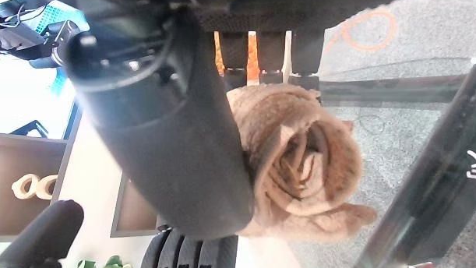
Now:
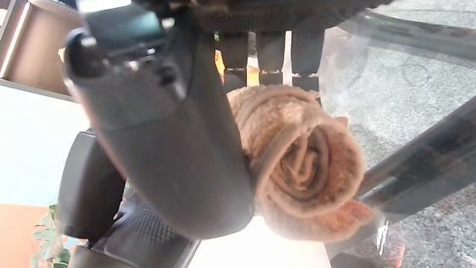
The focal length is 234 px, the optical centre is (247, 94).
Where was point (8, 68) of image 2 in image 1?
out of view
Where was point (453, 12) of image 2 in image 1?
[379, 66]
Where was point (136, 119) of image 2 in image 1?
moved
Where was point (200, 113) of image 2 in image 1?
on the gripper
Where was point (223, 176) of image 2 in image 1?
moved
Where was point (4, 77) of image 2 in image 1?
out of view
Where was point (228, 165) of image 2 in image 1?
on the gripper
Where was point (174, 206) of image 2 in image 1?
on the gripper
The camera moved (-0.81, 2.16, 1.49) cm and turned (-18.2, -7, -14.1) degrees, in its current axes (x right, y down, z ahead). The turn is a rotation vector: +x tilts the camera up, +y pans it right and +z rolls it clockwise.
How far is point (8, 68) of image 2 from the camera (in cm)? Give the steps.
Match in image 1: out of view, so can't triangulate
Depth by eye ≈ 125.2 cm
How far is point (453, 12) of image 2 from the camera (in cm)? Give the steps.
Match in image 1: (379, 66)
Lens distortion: small
Corrected for the turn = (379, 66) rotated by (18.2, 7, 14.1) degrees = (445, 24)
Shift in y = 24 − 12 = 12 px
Pixels from centre = 24 − 94 = -70 px
Depth = (focal length × move down − pixels from centre × move ahead) / shift = (234 × 2.16 − (-70) × 1.49) / 12 = (505.44 − (-104.3)) / 12 = 609.74 / 12 = 50.8 cm
